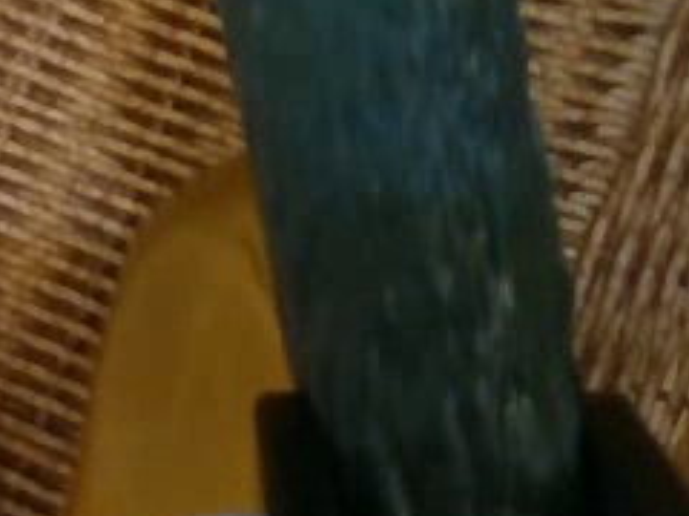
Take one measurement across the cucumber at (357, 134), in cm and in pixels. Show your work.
True size ~ 2.7 cm
Edge pixels: (254, 151), (535, 106)
Size in pixels = sqrt((535 - 254)**2 + (151 - 106)**2) = 285 px
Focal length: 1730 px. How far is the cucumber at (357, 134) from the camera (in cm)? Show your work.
Distance = focal length * true size / size in pixels = 1730 * 2.7 / 285 = 16.4 cm
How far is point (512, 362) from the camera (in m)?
0.16
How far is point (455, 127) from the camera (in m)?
0.16
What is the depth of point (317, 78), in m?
0.16
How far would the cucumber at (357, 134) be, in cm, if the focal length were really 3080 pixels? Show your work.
Distance = focal length * true size / size in pixels = 3080 * 2.7 / 285 = 29.2 cm
